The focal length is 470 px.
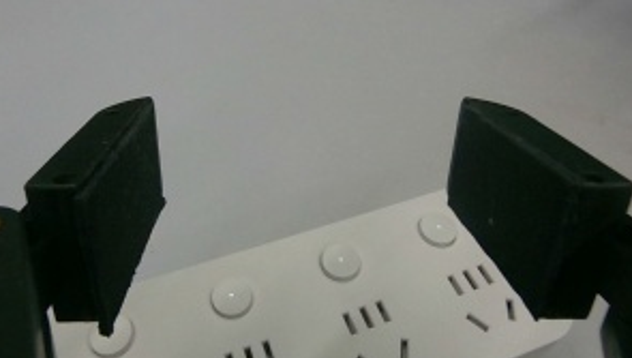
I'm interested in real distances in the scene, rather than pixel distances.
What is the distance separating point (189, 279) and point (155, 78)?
0.531 ft

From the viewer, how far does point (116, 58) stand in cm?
29.3

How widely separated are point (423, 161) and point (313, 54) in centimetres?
10.8

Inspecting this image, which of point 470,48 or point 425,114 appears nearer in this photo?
point 425,114

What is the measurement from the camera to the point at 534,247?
89mm

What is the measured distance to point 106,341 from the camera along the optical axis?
0.15 meters

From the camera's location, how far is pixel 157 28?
0.32m

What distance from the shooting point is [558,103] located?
0.29m

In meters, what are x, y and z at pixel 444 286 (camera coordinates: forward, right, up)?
(0.174, 0.046, -0.038)

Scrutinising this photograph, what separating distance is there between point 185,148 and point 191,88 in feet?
0.16

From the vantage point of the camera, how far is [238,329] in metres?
0.16

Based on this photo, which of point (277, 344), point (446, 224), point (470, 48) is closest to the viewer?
point (277, 344)

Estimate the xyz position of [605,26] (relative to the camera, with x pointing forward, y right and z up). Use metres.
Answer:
(0.342, 0.204, 0.109)

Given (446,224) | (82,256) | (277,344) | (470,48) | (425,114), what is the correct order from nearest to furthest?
1. (82,256)
2. (277,344)
3. (446,224)
4. (425,114)
5. (470,48)

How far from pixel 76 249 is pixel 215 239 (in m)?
0.14

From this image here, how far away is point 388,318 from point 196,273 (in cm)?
7.0

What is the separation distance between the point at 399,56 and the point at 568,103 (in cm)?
10.3

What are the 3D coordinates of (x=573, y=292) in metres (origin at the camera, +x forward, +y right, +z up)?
(0.086, 0.044, -0.020)

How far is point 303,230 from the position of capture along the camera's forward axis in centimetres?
22.0

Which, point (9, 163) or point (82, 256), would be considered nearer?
point (82, 256)

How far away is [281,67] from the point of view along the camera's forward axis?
0.967 feet

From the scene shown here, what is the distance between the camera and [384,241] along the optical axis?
0.604ft

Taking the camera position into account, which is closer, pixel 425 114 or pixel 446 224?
pixel 446 224
